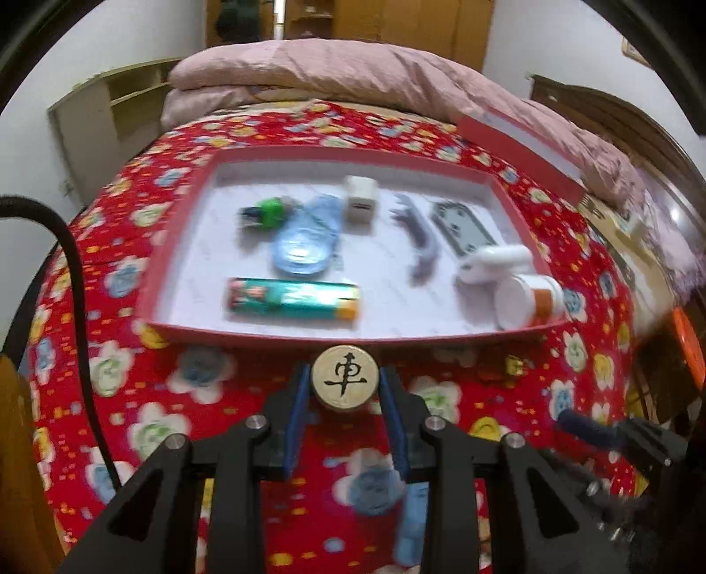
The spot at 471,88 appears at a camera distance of fifty-six centimetres.
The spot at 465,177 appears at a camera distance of twenty-three centimetres.
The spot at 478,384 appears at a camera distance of fifteen centimetres.
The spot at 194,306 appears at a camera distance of sixteen centimetres.
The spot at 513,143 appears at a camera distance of thirty-five centimetres.
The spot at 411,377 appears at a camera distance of fifteen centimetres.
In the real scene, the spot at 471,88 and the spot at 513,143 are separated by forty-two centimetres, point to point.
